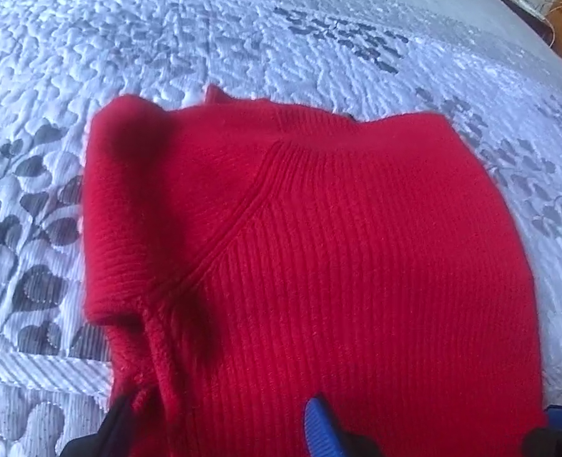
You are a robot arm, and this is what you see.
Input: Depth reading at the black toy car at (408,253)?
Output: I don't see the black toy car anywhere in the frame.
